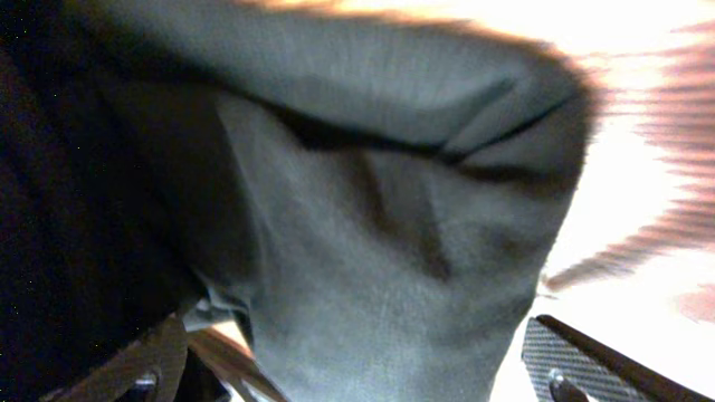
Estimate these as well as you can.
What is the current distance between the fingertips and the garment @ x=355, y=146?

Around 4.9 centimeters

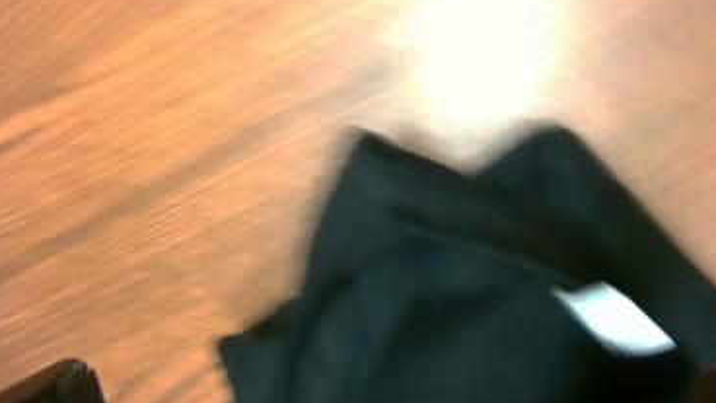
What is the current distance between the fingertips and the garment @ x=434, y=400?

Around 23.5 centimeters

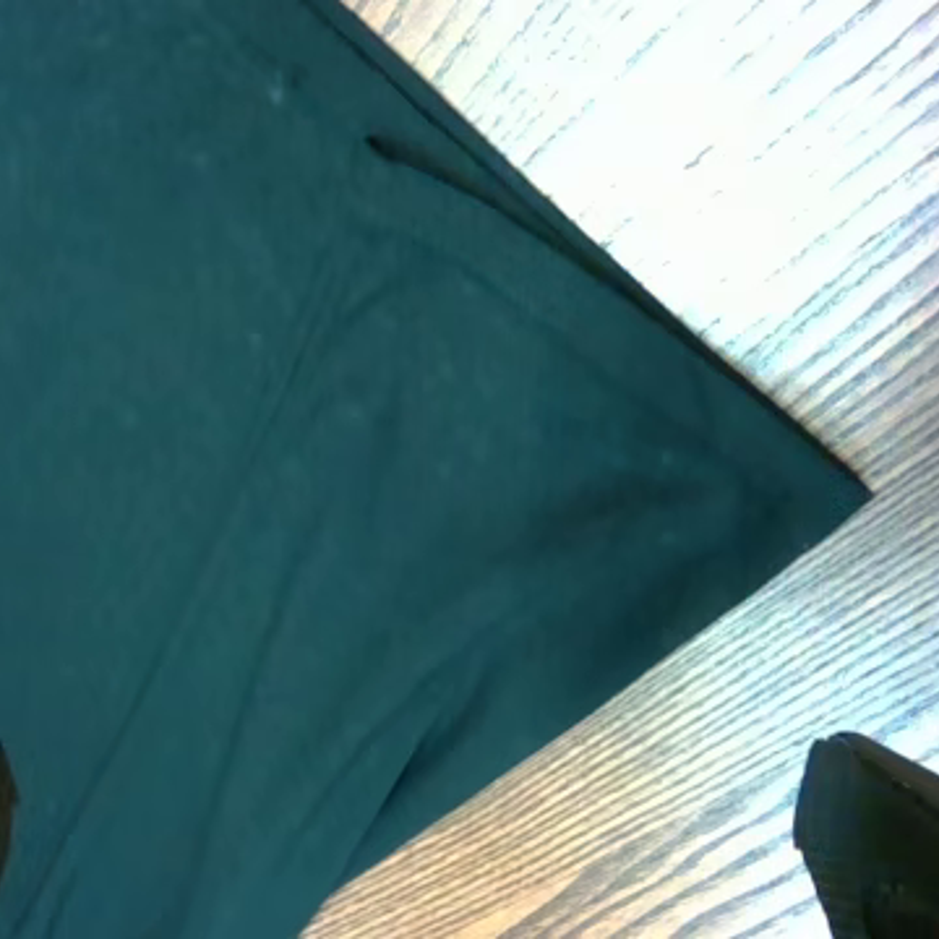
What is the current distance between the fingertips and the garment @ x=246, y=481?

Around 18.6 centimeters

